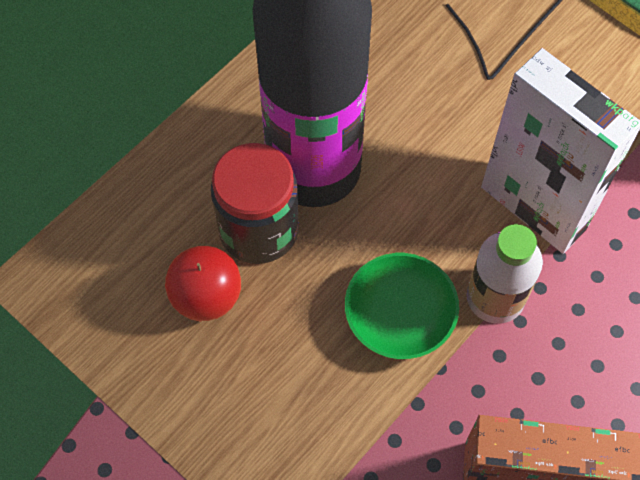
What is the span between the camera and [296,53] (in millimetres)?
753

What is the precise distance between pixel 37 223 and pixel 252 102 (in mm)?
868

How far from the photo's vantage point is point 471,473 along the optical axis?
31.76 inches

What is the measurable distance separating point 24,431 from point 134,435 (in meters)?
0.813

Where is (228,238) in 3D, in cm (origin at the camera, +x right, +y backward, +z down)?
(-7.9, -90.6, -0.1)

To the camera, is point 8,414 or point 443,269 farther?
point 8,414

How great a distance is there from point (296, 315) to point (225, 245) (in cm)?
8.9

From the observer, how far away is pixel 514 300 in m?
0.869

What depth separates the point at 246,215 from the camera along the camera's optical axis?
33.62 inches

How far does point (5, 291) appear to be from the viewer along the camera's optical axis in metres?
0.929

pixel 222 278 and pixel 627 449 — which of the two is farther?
pixel 222 278

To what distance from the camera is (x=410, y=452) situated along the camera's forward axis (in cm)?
86.8

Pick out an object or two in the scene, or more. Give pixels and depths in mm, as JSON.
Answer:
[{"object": "jar", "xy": [255, 203], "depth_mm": 853}, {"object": "bowl", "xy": [401, 305], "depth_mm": 919}]

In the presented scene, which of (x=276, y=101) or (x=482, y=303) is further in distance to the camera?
(x=482, y=303)

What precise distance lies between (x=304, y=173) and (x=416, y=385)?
0.205 meters

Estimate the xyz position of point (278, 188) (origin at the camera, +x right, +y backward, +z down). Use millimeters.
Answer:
(-34, -859, -42)

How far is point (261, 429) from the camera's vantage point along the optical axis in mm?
876

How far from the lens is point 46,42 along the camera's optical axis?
192.9 cm
